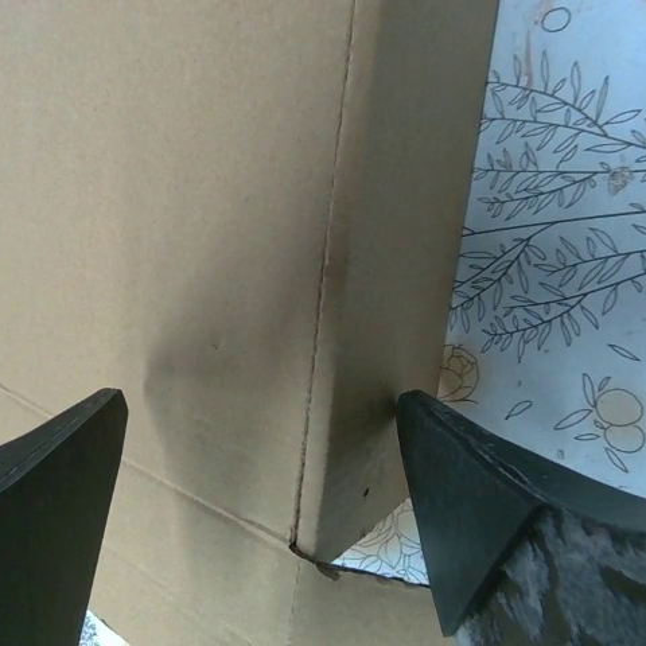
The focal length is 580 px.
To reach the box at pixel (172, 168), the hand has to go left.
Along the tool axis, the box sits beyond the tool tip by 40 millimetres.
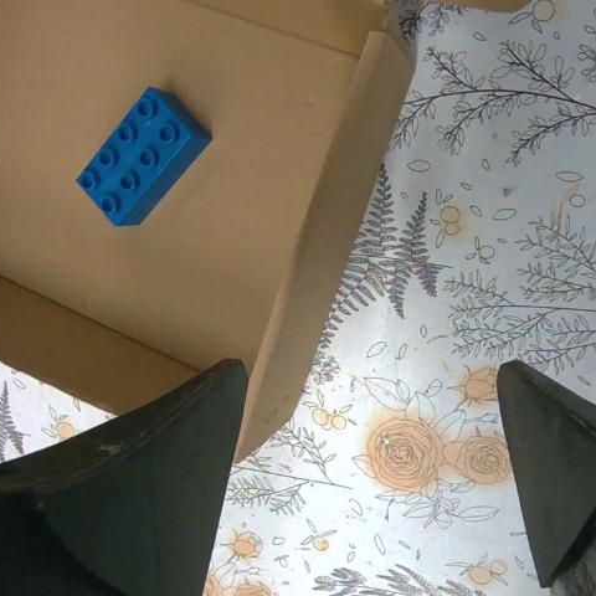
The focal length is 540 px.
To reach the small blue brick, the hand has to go left.
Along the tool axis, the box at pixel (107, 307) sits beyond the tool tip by 113 millimetres.
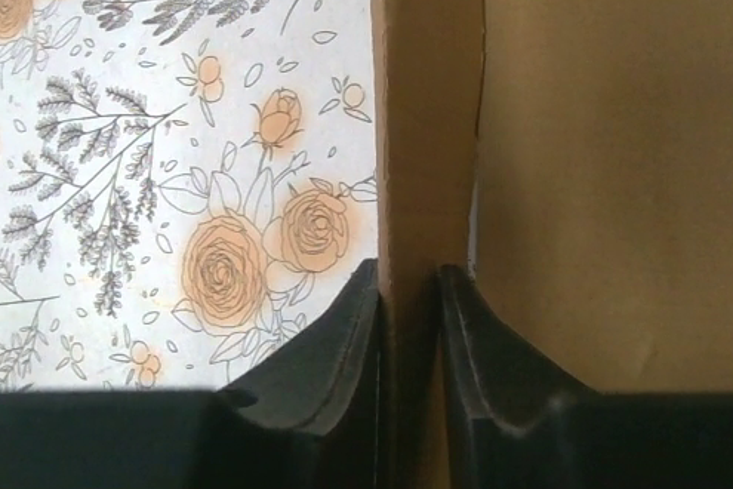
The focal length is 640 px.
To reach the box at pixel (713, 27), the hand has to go right.
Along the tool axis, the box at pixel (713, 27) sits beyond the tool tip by 46 millimetres.
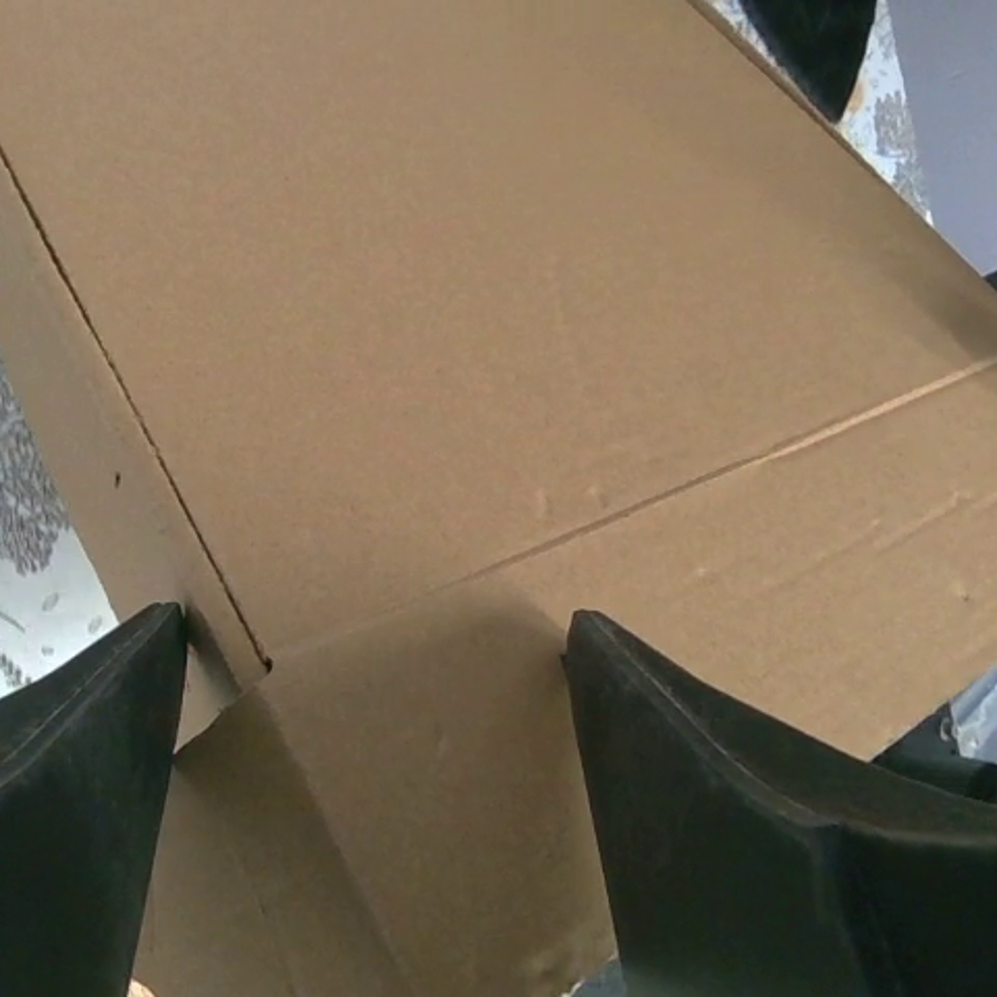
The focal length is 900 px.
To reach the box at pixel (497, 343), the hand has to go right.
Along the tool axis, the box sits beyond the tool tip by 61 millimetres.
